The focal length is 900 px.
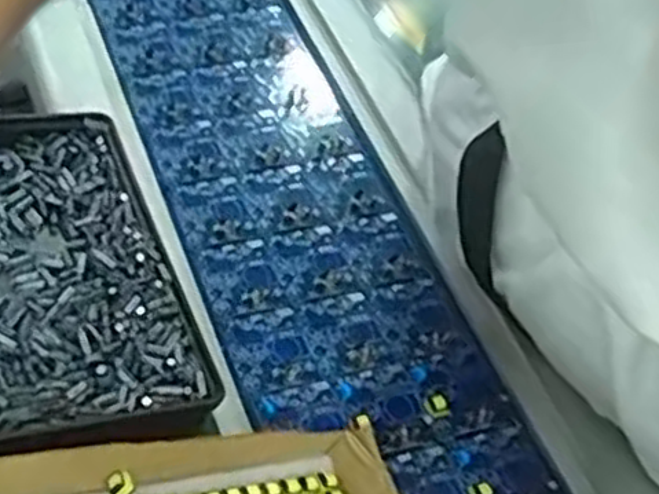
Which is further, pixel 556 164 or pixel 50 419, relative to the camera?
pixel 50 419

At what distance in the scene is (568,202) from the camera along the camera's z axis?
0.306 metres

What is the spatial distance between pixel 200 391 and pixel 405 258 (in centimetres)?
16.8

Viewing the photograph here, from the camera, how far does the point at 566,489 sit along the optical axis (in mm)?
465

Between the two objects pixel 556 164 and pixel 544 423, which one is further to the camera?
pixel 544 423

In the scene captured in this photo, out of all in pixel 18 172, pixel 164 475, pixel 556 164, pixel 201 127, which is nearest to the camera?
pixel 556 164

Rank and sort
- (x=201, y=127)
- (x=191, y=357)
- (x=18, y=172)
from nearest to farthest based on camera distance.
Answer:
(x=191, y=357)
(x=18, y=172)
(x=201, y=127)

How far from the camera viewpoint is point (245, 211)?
21.06 inches

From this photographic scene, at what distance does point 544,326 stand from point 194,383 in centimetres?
16.0

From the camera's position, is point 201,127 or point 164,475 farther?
point 201,127

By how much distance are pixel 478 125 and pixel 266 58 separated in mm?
235

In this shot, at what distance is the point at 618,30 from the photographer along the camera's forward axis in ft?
0.832

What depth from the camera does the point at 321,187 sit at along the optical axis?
559mm

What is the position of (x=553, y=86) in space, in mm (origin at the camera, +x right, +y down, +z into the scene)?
(63, -46, 283)

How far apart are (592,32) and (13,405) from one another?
277 millimetres

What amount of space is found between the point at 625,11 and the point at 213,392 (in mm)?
247

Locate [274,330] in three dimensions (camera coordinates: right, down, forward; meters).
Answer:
(-0.031, 0.046, 0.489)

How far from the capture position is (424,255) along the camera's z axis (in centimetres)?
54.0

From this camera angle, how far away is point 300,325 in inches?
19.46

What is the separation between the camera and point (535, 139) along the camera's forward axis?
0.303 metres

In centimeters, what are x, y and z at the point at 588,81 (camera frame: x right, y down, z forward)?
(6.9, -4.5, 27.1)

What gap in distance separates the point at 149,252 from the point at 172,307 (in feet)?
0.113

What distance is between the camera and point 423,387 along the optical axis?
486mm
